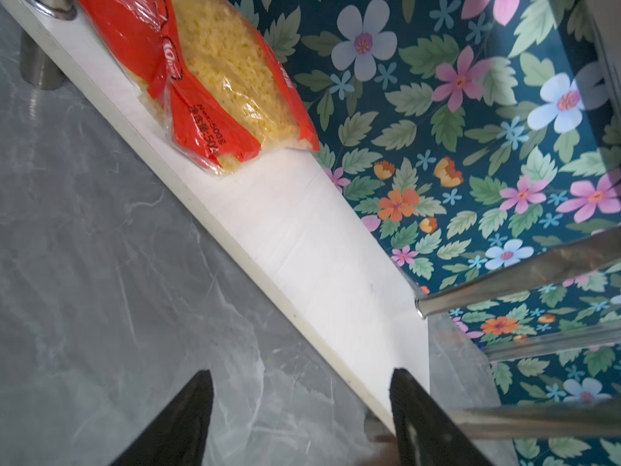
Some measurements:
Input: How far are the gripper fingertips from the red short-pasta bag located at (221,80)? Answer in cm. No need to be exact.
Output: Something like 20 cm.
